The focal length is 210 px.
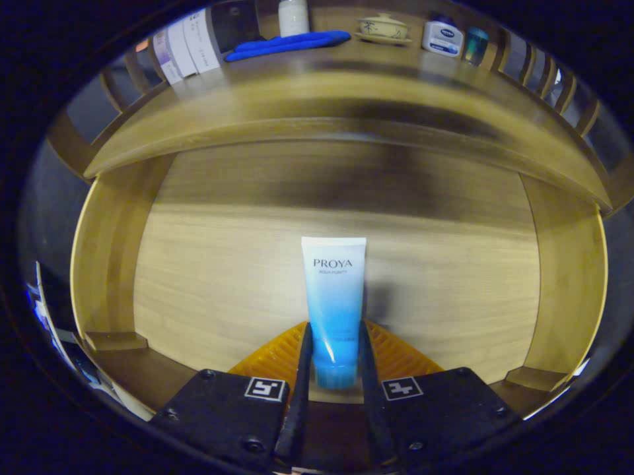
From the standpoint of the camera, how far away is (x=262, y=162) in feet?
0.721

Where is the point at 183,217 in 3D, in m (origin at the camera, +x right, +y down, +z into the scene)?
(-0.156, -0.027, 0.209)

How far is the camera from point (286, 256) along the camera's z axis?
0.601 feet

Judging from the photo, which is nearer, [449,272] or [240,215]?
[449,272]

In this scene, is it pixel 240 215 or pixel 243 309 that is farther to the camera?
pixel 240 215

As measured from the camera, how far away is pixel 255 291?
0.572 feet

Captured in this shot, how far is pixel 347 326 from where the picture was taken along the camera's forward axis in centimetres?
11.8

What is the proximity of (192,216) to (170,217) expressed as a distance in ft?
0.128

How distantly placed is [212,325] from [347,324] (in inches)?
5.08

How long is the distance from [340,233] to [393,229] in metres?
0.046

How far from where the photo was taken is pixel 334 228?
18.0cm

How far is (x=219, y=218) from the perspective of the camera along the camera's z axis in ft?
0.667

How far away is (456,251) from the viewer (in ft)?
0.524

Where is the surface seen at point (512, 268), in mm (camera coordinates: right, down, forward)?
(198, 36, 144)

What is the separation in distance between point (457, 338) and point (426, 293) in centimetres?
5.9

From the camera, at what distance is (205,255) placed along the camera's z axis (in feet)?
0.624
